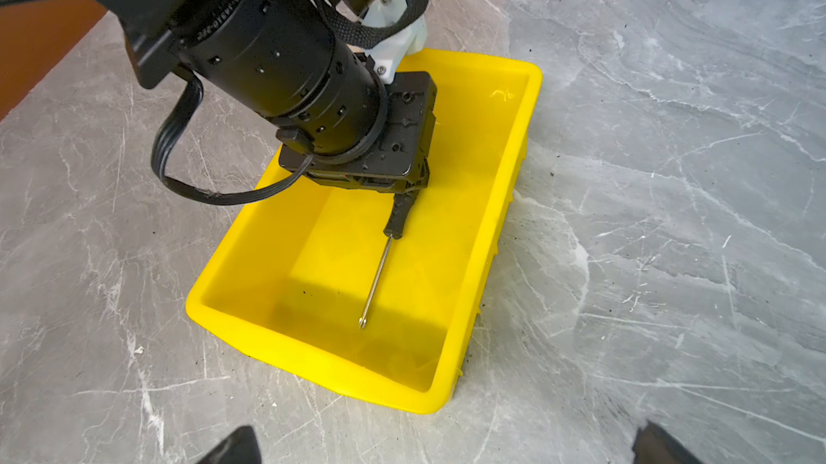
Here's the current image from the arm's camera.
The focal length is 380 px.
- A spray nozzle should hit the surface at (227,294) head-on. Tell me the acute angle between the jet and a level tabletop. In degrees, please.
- Around 0 deg.
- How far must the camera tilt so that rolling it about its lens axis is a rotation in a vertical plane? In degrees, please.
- Around 59 deg.
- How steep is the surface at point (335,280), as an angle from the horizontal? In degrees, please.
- Around 0 deg.
